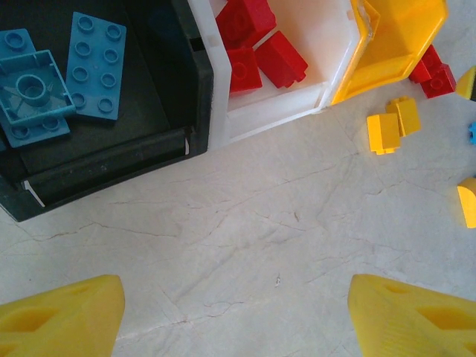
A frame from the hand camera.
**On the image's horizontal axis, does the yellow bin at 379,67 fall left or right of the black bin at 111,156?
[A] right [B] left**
A

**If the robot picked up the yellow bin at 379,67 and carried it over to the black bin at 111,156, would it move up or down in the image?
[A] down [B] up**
A

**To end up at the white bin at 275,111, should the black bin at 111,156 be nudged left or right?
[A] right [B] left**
A

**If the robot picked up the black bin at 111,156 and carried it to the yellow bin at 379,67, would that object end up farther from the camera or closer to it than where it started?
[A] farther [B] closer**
A

